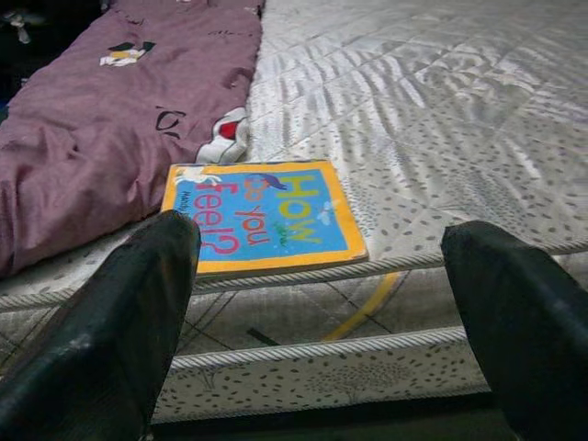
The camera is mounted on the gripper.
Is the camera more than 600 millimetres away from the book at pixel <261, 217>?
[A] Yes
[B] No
[B]
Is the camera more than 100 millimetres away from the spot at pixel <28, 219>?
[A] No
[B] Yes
[B]
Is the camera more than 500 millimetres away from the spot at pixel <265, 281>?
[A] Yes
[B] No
[B]
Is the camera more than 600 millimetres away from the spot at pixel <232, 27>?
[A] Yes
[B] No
[A]
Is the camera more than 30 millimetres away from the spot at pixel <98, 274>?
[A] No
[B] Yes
[B]
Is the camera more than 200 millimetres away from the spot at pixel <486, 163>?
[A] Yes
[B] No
[A]
